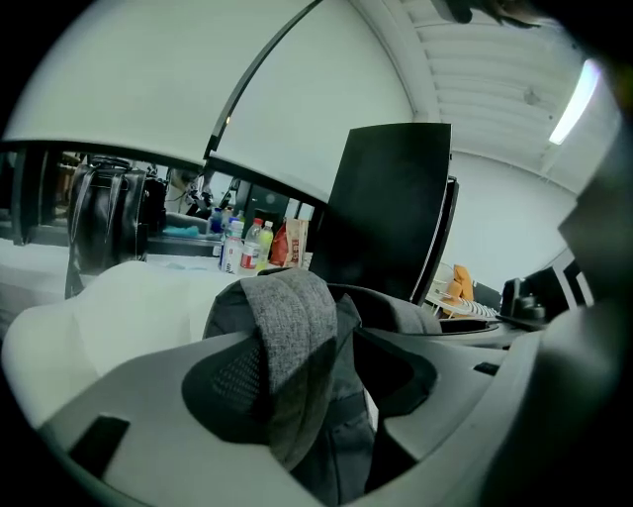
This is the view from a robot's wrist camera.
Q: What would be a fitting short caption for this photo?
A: Grey fabric item in a busy workspace
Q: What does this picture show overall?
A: A fisheye view of a cluttered workspace with a grey and black fabric item in front, a tall dark panel behind it, and bottles and a red packet on a white surface.
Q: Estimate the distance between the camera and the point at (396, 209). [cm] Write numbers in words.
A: thirty-six centimetres
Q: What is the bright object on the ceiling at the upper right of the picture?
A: A strip light
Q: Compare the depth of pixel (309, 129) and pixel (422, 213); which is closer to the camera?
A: pixel (422, 213)
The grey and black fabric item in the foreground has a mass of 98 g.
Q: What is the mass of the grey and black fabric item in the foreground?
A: The grey and black fabric item has a mass of 98 g.
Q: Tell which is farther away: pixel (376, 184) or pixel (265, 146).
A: pixel (265, 146)
